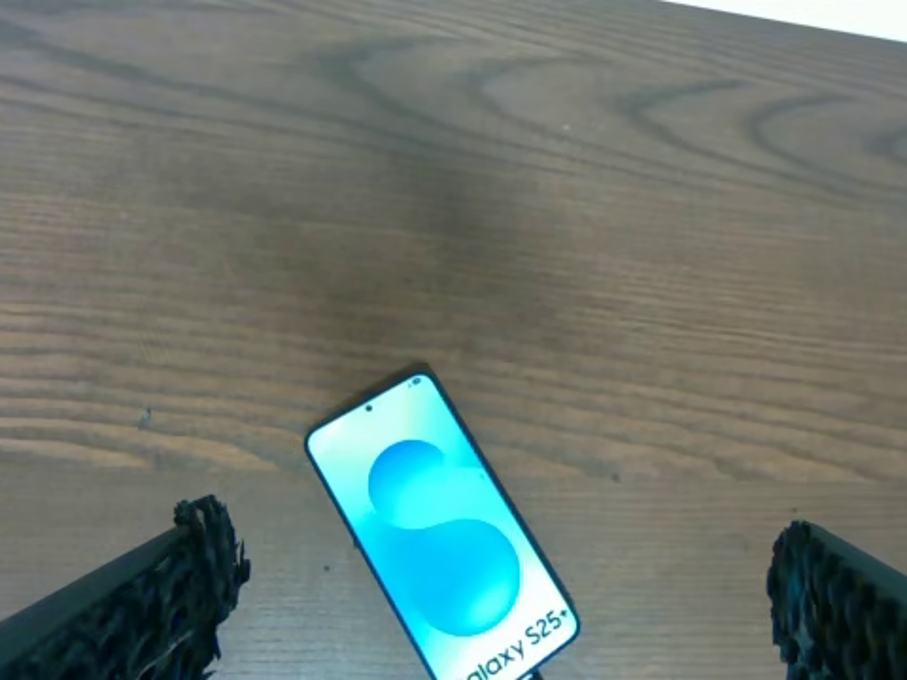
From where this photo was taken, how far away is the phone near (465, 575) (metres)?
~0.31 m
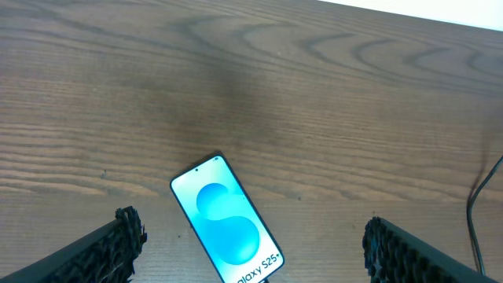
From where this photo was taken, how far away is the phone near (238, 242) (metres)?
~0.30 m
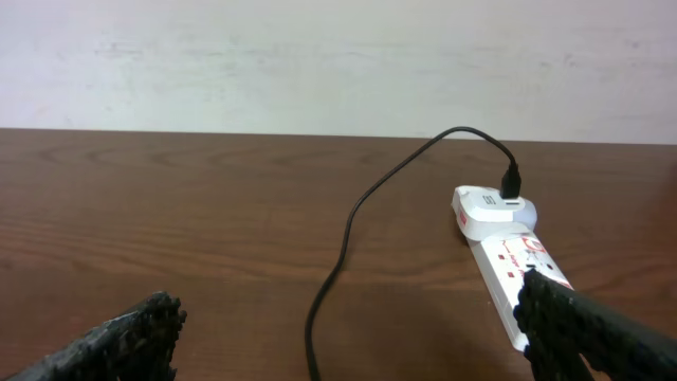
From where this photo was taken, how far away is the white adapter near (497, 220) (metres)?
~0.32 m
